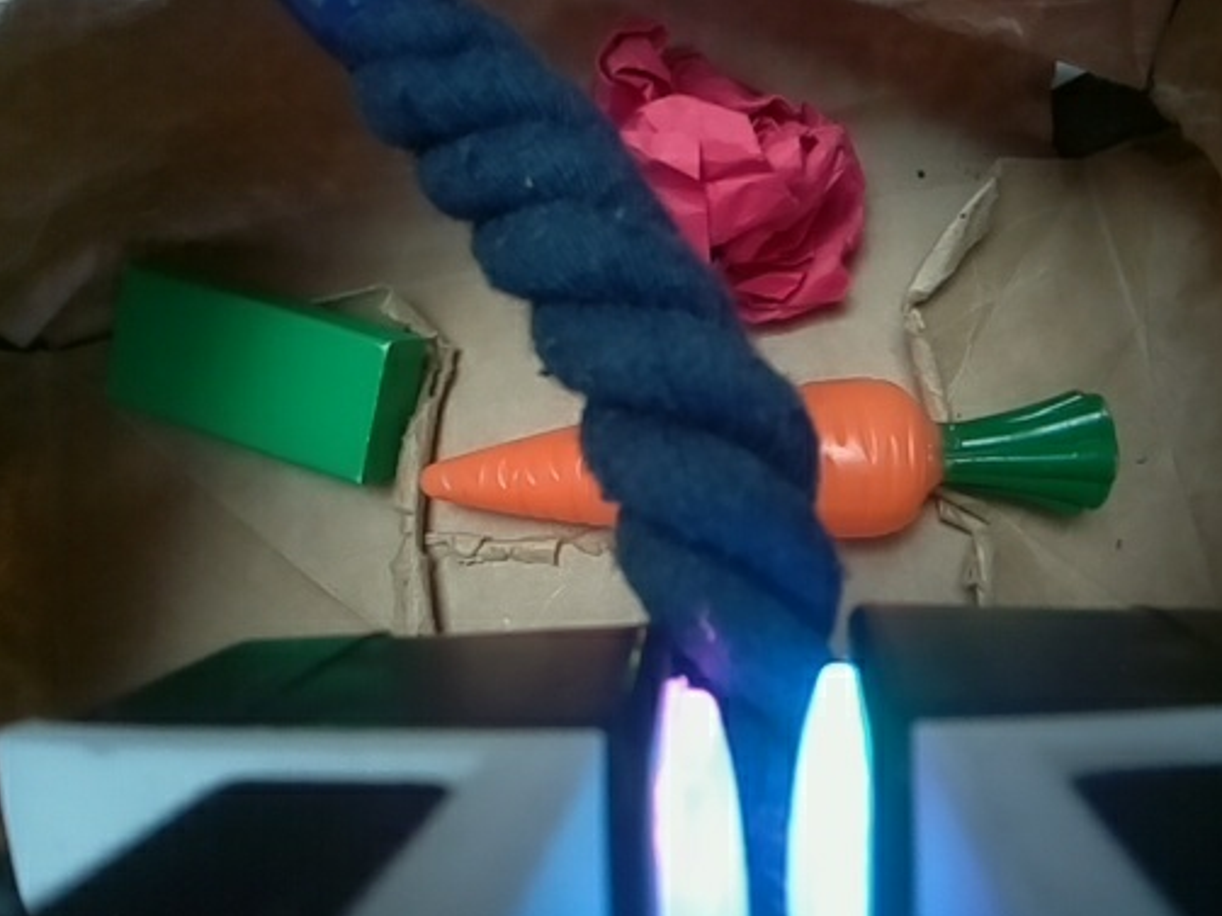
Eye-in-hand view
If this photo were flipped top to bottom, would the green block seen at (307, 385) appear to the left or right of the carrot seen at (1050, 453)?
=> Left
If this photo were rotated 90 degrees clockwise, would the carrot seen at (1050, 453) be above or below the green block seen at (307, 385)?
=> Below
